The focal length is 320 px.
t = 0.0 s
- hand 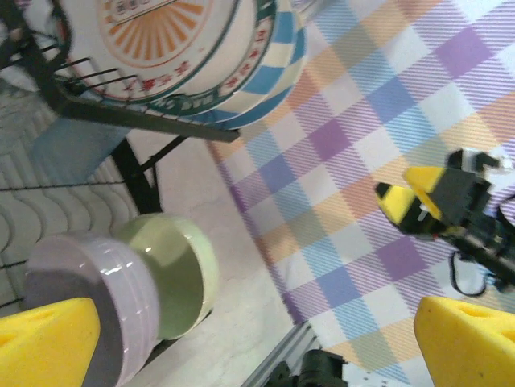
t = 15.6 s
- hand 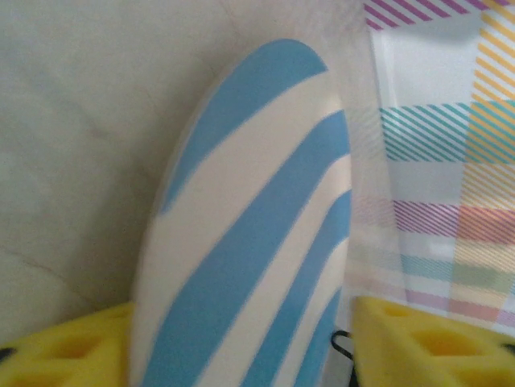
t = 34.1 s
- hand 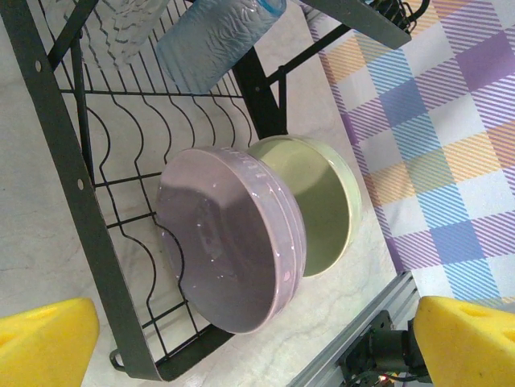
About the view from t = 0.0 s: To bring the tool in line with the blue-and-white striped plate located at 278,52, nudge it right.
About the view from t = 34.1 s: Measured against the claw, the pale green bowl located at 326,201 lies right.
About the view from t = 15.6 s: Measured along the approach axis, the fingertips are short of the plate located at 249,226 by 5 cm.
